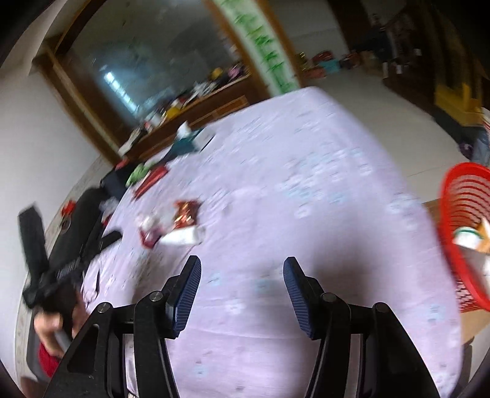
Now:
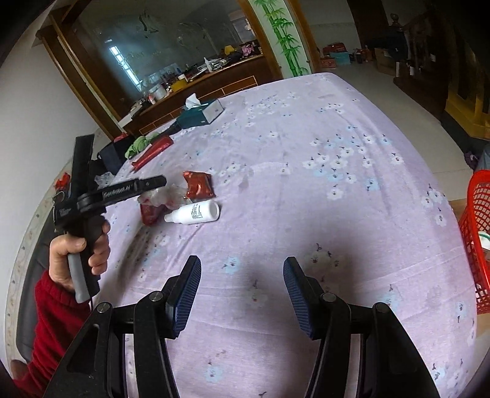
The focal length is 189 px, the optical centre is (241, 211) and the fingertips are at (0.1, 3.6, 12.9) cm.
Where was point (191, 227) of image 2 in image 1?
[183, 249]
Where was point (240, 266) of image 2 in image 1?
[223, 280]
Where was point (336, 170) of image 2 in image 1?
[307, 188]
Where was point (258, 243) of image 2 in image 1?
[237, 260]
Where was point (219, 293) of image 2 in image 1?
[206, 303]
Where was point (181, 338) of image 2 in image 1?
[177, 342]
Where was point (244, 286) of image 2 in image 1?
[228, 297]
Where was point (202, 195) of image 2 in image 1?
[192, 221]
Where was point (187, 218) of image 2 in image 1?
[180, 241]
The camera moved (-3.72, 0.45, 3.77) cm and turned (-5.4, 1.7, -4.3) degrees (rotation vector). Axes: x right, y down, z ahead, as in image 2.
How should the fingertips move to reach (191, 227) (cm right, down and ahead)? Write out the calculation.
Same point in image 1: (183, 249)
Lens distortion: too large to triangulate
Estimated depth: about 28.6 cm
Right of the camera: about -7.8 cm
Down from the camera: about 2.5 cm
Offset = (right, down, depth) - fingertips = (-7.8, 2.5, 28.6) - (0.1, 3.6, 12.9) = (-7.9, -1.1, 15.7) cm
Would closing now pinch that exact spot? no
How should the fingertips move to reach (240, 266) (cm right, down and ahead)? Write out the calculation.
Same point in image 1: (223, 280)
Lens distortion: too large to triangulate
Estimated depth: about 21.2 cm
Right of the camera: about -0.1 cm
Down from the camera: about 6.4 cm
Offset = (right, down, depth) - fingertips = (-0.1, 6.4, 21.2) - (0.1, 3.6, 12.9) = (-0.2, 2.8, 8.3) cm
Would closing now pinch that exact spot? no
